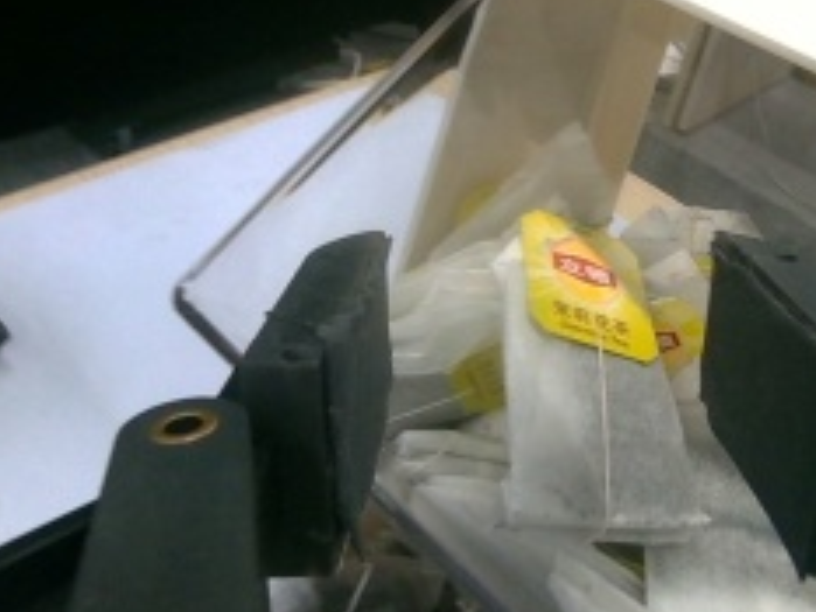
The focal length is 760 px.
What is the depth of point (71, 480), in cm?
31.0
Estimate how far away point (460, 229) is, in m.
0.18
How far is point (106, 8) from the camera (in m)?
0.92
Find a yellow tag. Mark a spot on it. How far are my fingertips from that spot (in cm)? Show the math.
Where the fingertips would meet: pixel (538, 281), depth ≈ 11.2 cm
Yellow tag: pixel (586, 309), depth ≈ 14.1 cm
Forward = object depth - fingertip depth = 14.1 - 11.2 = 2.9 cm
Right of the fingertips ≈ 1.1 cm
Down from the fingertips ≈ 0.7 cm
Straight-line distance = √(forward² + right² + down²) = √(2.9² + 1.1² + 0.7²) = 3.2 cm
